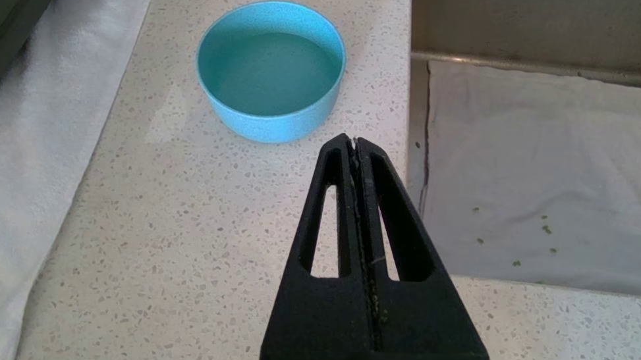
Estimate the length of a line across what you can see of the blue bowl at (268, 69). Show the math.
True size ≈ 11.4 cm
Edges: (250, 138), (286, 1)
Size in pixels = sqrt((286 - 250)^2 + (138 - 1)^2) = 142 px
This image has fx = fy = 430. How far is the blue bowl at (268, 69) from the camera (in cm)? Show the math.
Distance = focal length * true size / size in pixels = 430 * 11.4 / 142 = 34.5 cm
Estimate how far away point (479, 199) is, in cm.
41.5
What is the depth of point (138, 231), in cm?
31.9
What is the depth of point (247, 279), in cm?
30.4
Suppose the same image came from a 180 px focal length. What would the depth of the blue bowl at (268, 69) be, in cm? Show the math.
Distance = focal length * true size / size in pixels = 180 * 11.4 / 142 = 14.5 cm
